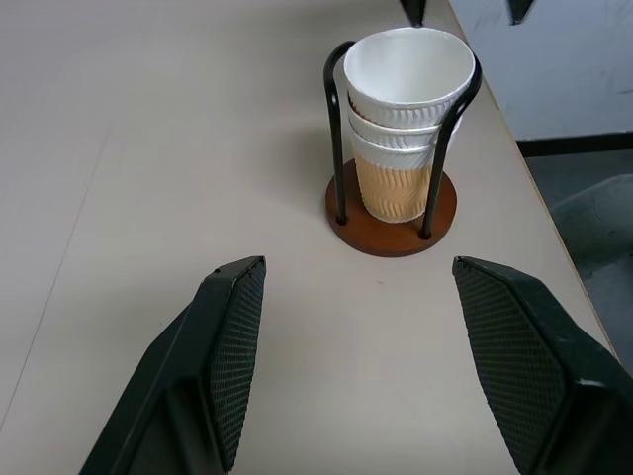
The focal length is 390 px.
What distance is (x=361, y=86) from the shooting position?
238 mm

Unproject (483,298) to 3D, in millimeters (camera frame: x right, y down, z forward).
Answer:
(37, 13, 87)

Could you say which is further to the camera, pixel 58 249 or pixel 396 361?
pixel 58 249

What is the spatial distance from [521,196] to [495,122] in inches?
3.66

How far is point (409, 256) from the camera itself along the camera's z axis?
0.305 metres

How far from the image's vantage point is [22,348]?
290 mm

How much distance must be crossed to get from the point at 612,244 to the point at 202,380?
582mm

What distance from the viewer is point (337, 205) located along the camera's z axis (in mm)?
300

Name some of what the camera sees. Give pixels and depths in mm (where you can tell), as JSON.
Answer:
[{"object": "paper cups", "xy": [406, 128], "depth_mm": 222}, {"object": "wire cup holder", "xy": [391, 239]}]

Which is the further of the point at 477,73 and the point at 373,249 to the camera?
the point at 373,249

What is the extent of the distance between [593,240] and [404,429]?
411mm

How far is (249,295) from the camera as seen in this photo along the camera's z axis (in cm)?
8.7

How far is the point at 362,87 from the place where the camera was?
23.8 centimetres

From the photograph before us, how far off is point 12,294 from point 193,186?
0.171 metres

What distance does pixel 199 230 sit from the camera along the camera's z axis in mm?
332

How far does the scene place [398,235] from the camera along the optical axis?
0.303 m

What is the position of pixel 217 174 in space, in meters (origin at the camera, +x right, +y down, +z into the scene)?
(-0.093, -0.060, 0.364)

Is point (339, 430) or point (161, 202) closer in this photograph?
point (339, 430)
